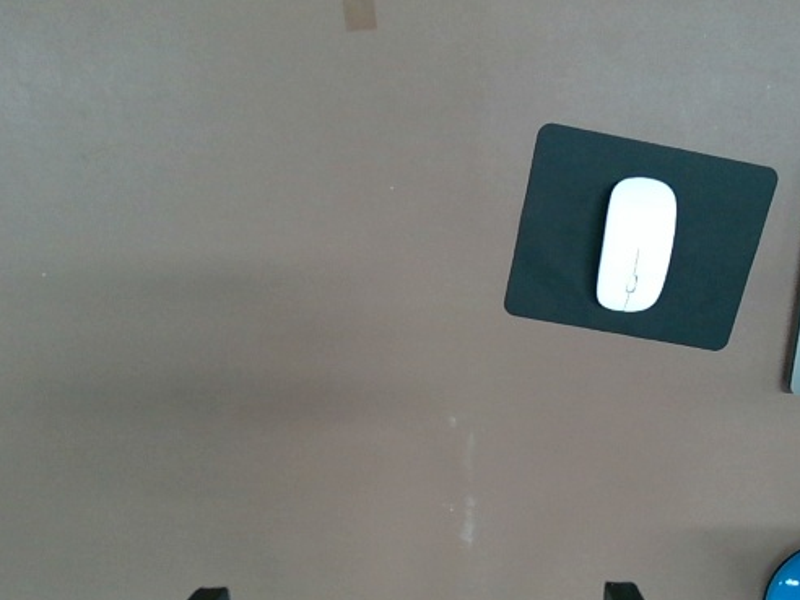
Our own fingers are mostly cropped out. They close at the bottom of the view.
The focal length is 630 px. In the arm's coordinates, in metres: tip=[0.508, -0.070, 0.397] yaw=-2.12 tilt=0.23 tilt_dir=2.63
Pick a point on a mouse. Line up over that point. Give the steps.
Mouse: pixel (636, 246)
Where the gripper would land: (442, 284)
Gap right in the picture ≈ 0.162 m
Gap up in the picture ≈ 0.032 m
Picture right, in the arm's axes = (cos(yaw), sin(yaw)) = (cos(-2.12), sin(-2.12)) = (-0.522, -0.853)
Picture up, in the arm's axes = (-sin(yaw), cos(yaw)) = (0.853, -0.522)
Move = gap right · picture right + gap up · picture up = 0.162 · (-0.522, -0.853) + 0.032 · (0.853, -0.522) = (-0.057, -0.155) m
New position = tip + move = (0.508, -0.070) + (-0.057, -0.155) = (0.451, -0.225) m
Distance to move = √((-0.057)² + (-0.155)²) = 0.165 m
Lined up before the move (within 0.02 m)? 0.165 ≥ 0.02, so no
